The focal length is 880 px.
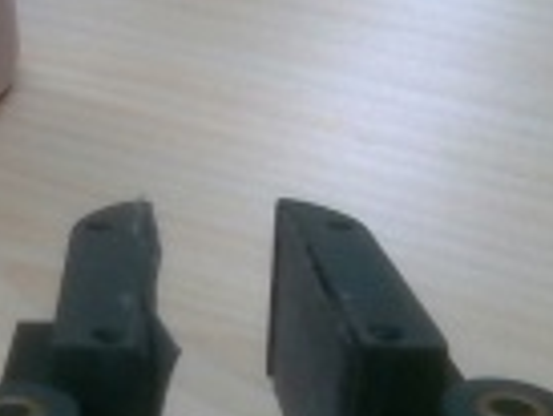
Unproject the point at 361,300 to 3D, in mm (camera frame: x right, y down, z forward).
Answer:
(7, 9, 83)

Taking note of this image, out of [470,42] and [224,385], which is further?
[470,42]

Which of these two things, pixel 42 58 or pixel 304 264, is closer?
pixel 304 264

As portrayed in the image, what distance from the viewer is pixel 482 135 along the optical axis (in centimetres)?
28.4

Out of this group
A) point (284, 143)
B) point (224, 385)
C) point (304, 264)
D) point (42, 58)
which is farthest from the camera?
point (42, 58)

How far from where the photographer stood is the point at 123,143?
0.267 metres

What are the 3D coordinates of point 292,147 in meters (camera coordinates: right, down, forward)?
(0.004, -0.018, 0.273)

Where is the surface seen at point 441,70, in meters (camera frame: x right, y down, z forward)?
(0.054, -0.046, 0.311)

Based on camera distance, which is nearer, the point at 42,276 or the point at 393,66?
the point at 42,276

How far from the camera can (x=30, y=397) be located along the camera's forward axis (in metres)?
0.070

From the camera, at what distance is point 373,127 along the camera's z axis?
11.20 inches

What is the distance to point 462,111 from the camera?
0.294 m

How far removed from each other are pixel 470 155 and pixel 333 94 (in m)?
0.049

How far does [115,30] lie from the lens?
1.048ft

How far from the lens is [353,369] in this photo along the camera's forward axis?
77 mm

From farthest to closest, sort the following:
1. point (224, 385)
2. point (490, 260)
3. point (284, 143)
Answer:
point (284, 143)
point (490, 260)
point (224, 385)

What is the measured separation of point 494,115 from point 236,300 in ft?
0.386

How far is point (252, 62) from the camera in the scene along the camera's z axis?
12.16 inches

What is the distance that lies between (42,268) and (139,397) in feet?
0.518

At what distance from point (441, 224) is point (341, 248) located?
0.530 feet

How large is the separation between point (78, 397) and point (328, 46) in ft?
0.848

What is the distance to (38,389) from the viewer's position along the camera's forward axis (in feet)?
0.232

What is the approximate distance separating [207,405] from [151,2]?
189 mm
